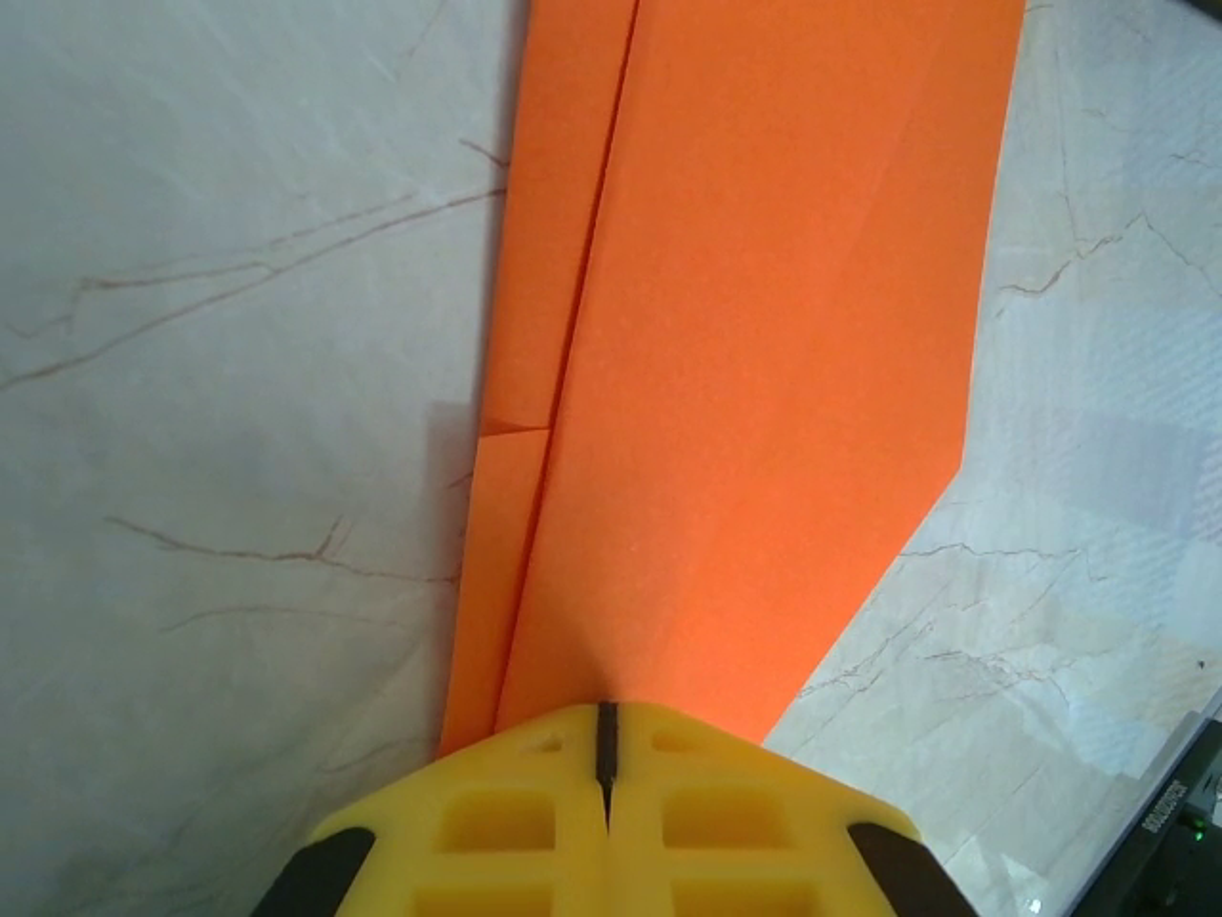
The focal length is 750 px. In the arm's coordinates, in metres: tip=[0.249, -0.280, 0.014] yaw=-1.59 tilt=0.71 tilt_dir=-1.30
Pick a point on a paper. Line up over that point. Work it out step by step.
Paper: pixel (764, 344)
Going straight down, the gripper lands at: (595, 736)
Error right in the picture ≈ 0.025 m
Error up in the picture ≈ 0.047 m
Picture right, in the arm's axes = (cos(yaw), sin(yaw)) = (cos(-1.59), sin(-1.59)) = (-0.019, -1.000)
Picture up, in the arm's axes = (-sin(yaw), cos(yaw)) = (1.000, -0.019)
Move = error right × picture right + error up × picture up = 0.025 × (-0.019, -1.000) + 0.047 × (1.000, -0.019) = (0.047, -0.026) m
New position = tip + move = (0.249, -0.280) + (0.047, -0.026) = (0.296, -0.306) m
Length of the move = √(0.047² + (-0.026)²) = 0.054 m
Lined up before moving (within 0.02 m)? 0.054 ≥ 0.02, so no
